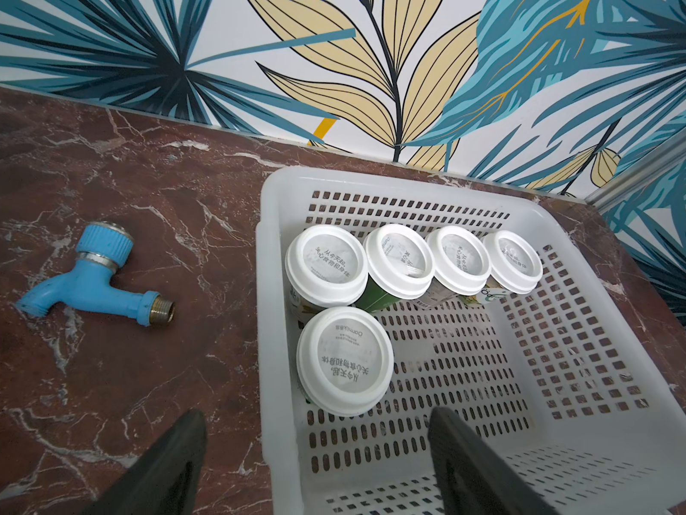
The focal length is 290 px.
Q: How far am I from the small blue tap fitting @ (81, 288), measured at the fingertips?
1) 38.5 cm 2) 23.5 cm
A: 2
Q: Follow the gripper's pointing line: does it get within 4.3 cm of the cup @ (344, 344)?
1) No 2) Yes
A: 1
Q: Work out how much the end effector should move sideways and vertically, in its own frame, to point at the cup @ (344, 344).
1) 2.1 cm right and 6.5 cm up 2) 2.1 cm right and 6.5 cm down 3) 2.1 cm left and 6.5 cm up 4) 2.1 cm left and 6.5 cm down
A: 2
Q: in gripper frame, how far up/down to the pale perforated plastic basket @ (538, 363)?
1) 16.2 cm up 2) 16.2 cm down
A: 2
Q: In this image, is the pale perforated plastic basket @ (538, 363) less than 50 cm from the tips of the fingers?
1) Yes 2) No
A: 1
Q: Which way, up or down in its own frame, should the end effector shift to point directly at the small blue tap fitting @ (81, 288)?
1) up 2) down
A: 2
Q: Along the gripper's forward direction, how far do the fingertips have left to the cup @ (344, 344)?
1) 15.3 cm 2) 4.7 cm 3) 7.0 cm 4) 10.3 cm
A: 4
